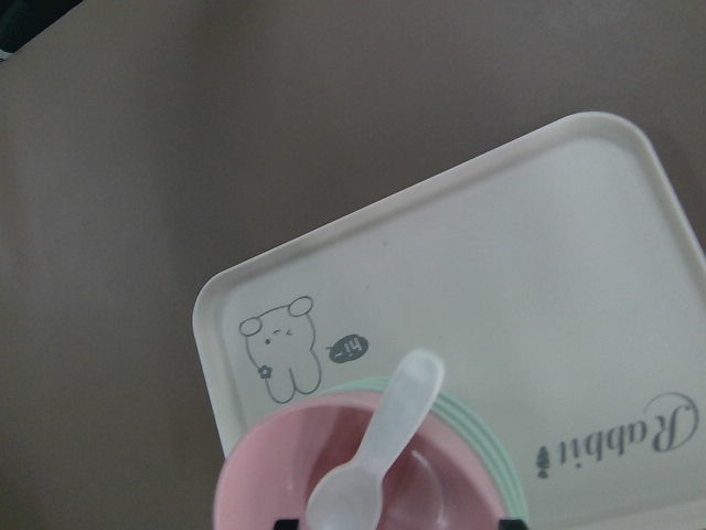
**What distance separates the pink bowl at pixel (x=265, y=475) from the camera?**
237 mm

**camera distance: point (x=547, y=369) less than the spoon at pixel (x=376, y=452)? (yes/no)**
no

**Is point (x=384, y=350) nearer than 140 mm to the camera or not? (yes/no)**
no

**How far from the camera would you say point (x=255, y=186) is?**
368 mm

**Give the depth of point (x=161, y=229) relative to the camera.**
395 mm

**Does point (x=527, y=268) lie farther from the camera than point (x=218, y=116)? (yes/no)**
no

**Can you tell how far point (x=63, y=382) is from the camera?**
416 mm

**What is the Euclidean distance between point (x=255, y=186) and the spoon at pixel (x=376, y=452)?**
223 mm

